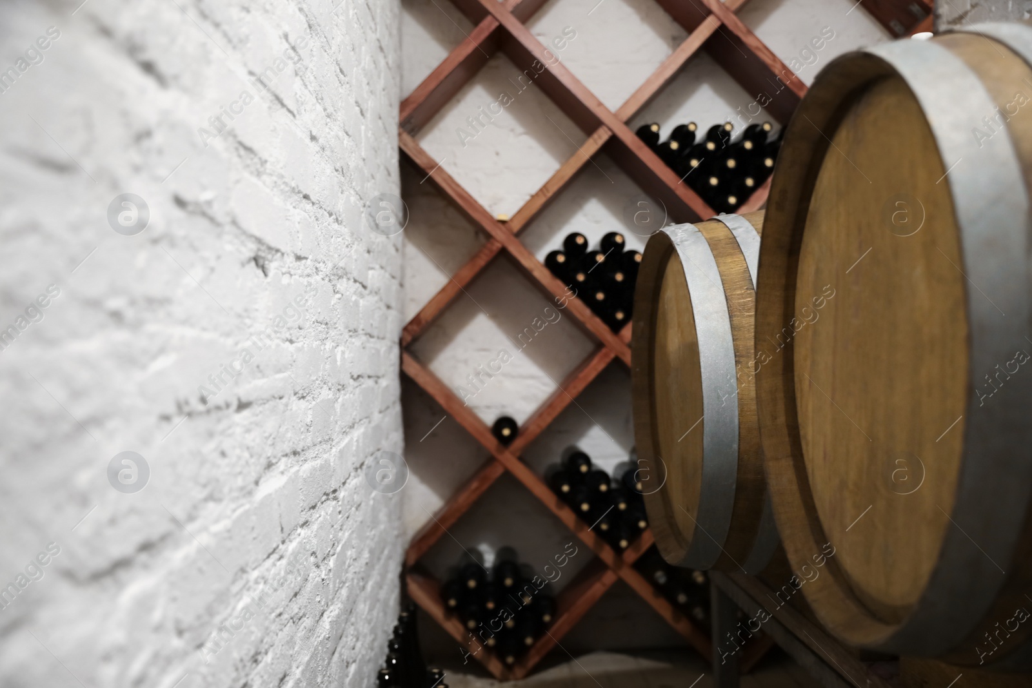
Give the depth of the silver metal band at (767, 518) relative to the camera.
About 1.34 m

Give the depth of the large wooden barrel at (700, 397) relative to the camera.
About 1.39 m

